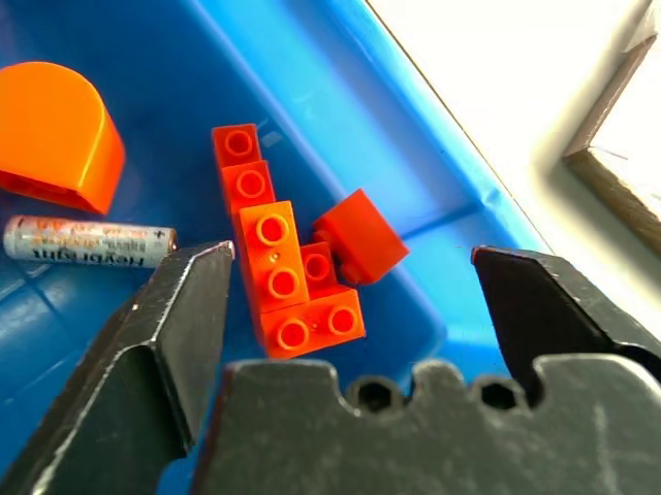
what depth is the battery at (88, 242) at
Measure in cm. Leave out the unit. 13.6
Depth of pixel (307, 125) from the viewer in cm? Leave out the unit. 15.2
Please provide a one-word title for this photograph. Bricks
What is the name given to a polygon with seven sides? A heptagon
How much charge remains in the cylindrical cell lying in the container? The remaining charge cannot be determined from the photograph.
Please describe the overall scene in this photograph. The photograph looks into a blue plastic container holding several red-orange toy bricks, an orange block with a rounded end, and a small cylindrical battery. Dark gripper jaws extend into view from the lower part of the image. A pale surface is visible beyond the edge of the container.
